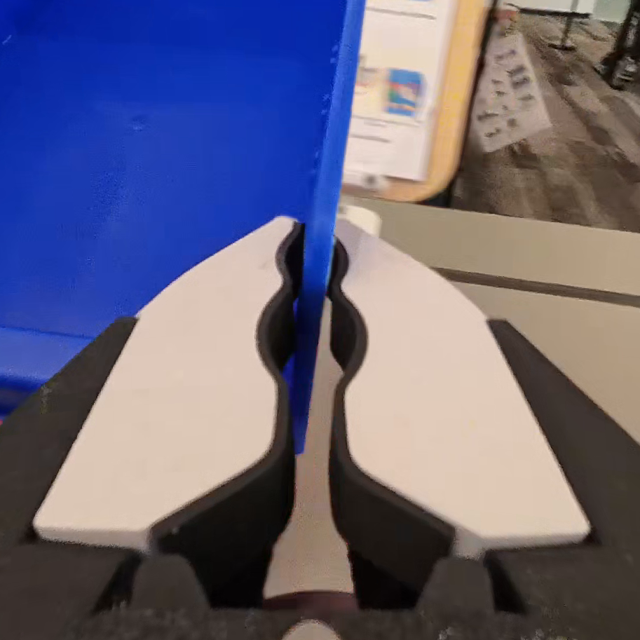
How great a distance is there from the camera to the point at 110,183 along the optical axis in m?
0.24

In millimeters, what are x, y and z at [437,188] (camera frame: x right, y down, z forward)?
(114, -132, 535)

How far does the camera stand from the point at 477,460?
73 millimetres

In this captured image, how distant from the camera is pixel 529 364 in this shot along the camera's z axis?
0.286ft

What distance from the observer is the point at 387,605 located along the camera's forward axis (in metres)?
0.35

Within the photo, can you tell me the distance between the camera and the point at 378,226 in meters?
0.72

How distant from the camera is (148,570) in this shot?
2.43 inches

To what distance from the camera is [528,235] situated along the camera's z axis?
0.73 m

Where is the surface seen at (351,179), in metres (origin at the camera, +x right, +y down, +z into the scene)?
(0.030, -0.136, 0.520)

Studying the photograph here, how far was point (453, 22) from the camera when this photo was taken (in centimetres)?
51.1

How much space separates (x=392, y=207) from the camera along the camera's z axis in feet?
2.51
